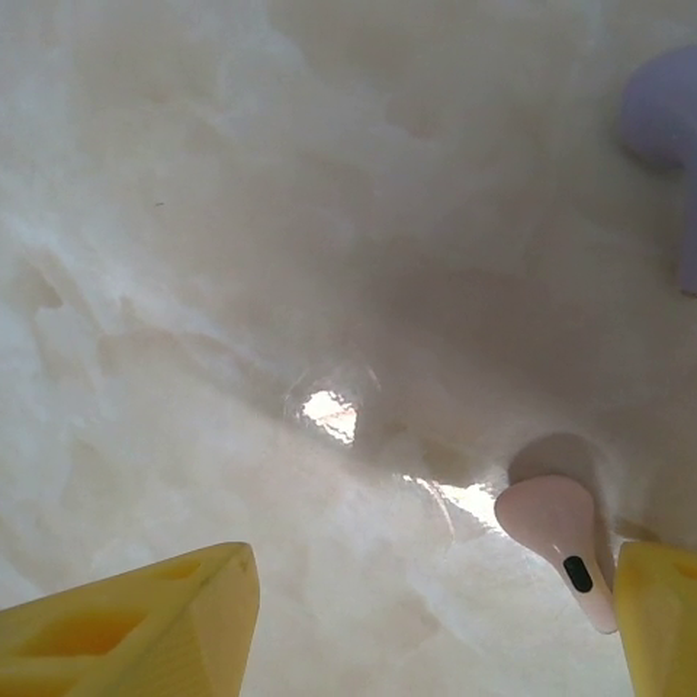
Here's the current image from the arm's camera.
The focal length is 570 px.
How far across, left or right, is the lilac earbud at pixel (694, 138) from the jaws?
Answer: right: 32mm
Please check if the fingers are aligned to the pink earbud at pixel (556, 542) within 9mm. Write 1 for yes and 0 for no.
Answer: 0
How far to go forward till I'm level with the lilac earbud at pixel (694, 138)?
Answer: 7mm
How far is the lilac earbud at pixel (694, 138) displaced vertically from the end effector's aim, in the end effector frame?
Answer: up: 66mm
